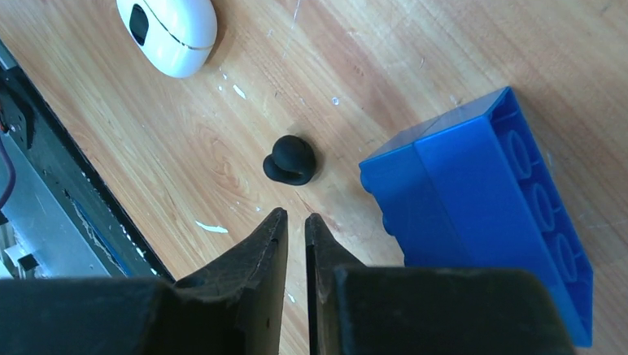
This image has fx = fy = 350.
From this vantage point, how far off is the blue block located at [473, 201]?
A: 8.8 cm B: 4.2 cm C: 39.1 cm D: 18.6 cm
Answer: A
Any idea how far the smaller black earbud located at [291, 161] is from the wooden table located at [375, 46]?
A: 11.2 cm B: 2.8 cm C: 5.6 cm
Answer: C
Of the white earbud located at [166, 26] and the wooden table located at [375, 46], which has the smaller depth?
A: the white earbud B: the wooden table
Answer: B
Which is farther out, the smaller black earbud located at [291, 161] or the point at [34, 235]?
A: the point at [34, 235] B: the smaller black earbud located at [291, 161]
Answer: A
